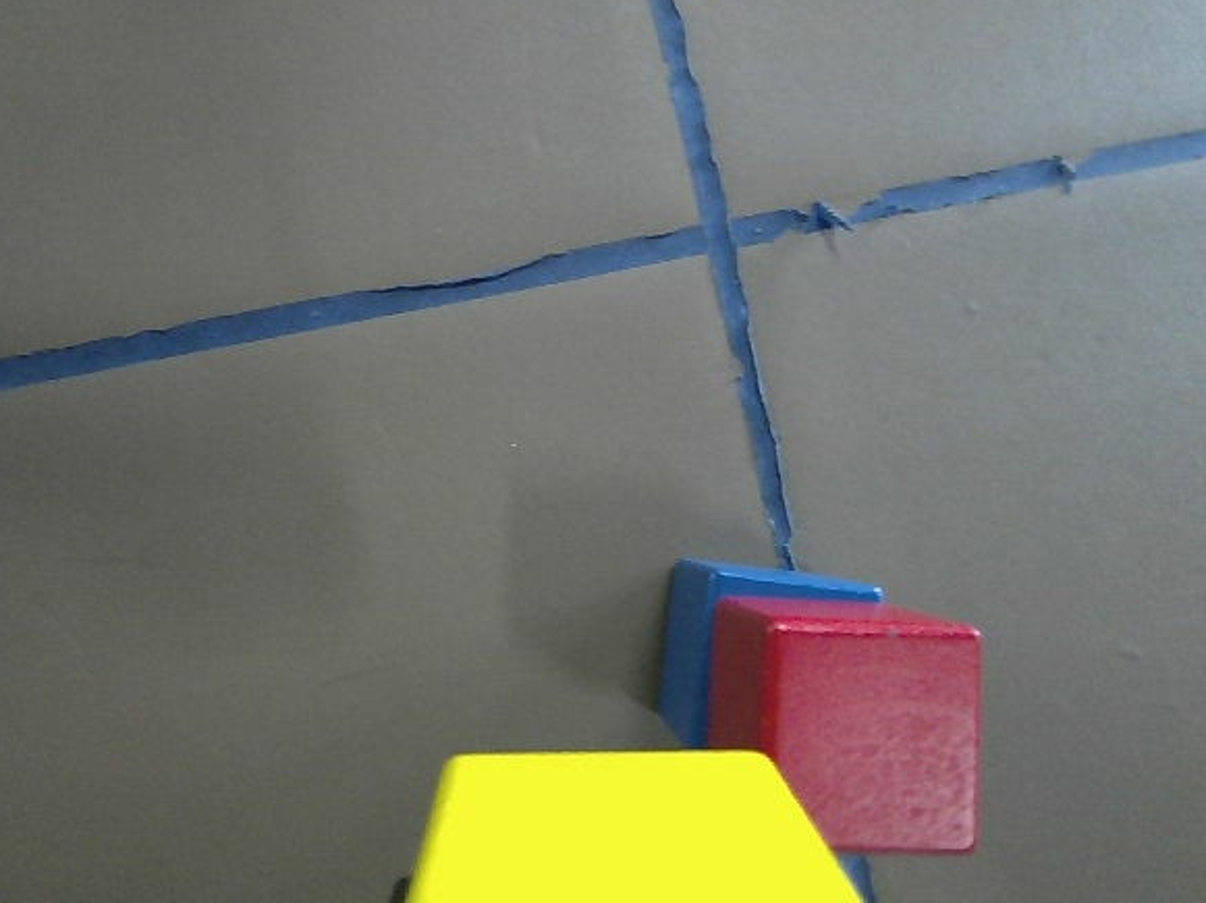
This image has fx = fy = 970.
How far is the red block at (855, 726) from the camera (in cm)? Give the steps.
True size ≈ 6.2 cm
Endpoints: (710, 722), (978, 730)
Apparent size = √((978 − 710)² + (730 − 722)²) = 268 px
Depth = focal length × true size ÷ apparent size = 970 × 6.2 ÷ 268 = 22.4 cm
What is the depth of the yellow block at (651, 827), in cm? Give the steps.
True size ≈ 5.1 cm
Endpoints: (428, 827), (812, 827)
Apparent size = 812 − 428 = 384 px
Depth = focal length × true size ÷ apparent size = 970 × 5.1 ÷ 384 = 12.9 cm
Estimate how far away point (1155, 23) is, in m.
0.344
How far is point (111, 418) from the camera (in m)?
0.302
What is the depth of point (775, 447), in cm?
31.7
